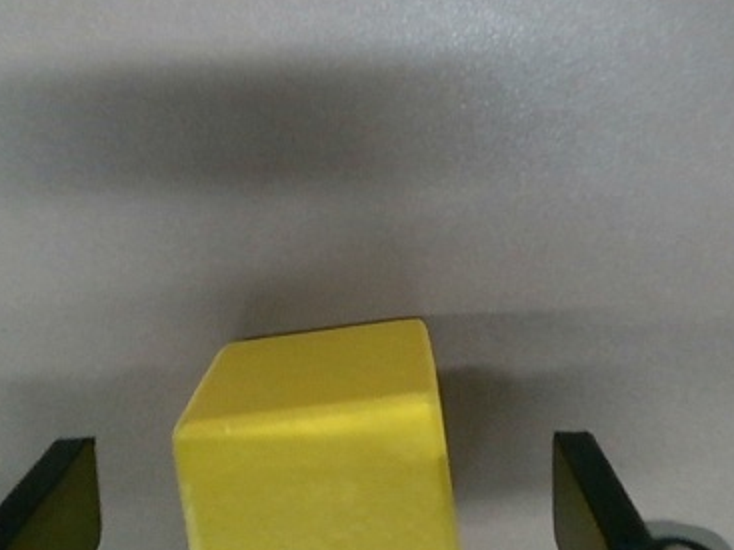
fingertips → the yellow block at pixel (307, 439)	2.8 centimetres
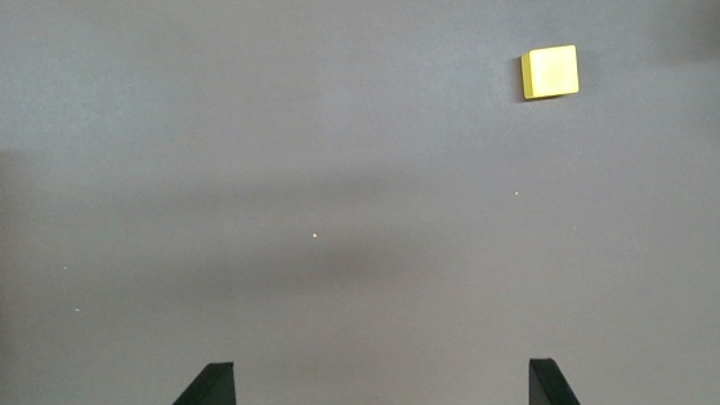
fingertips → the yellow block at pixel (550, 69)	43.6 centimetres
